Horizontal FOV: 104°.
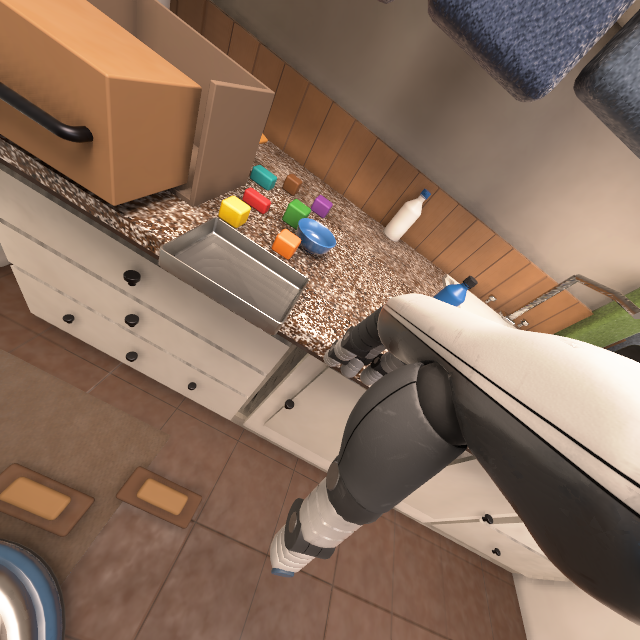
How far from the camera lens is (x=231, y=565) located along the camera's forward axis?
0.882m

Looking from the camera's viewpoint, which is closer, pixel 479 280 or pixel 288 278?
pixel 288 278

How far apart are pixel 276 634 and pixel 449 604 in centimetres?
86.0

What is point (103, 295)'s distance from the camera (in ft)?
2.510

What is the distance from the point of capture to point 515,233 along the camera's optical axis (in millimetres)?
968

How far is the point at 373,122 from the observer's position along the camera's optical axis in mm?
876

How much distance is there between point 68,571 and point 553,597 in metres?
2.071

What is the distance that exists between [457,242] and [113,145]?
1.022 meters

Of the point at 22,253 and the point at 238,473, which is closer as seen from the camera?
the point at 22,253

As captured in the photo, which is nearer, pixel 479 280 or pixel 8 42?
pixel 8 42

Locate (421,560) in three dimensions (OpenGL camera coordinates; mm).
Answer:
(495, -1172, -1219)

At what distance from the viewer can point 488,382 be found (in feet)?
0.253

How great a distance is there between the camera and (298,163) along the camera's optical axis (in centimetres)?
93.0

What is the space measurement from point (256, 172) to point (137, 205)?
0.333m

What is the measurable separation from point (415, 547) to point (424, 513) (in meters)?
0.282

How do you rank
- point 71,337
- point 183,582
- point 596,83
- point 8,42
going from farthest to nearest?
1. point 71,337
2. point 183,582
3. point 596,83
4. point 8,42

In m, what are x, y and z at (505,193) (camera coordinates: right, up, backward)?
(0.668, 0.456, -0.901)

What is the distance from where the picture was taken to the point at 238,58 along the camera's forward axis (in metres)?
0.797

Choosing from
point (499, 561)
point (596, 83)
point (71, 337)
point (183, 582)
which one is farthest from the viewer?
point (499, 561)

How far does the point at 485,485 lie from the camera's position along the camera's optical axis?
835 mm

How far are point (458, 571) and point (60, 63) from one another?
2099 millimetres

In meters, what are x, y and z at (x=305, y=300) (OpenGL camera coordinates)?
(-0.028, 0.038, -0.486)

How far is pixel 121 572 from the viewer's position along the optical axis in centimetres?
75.6
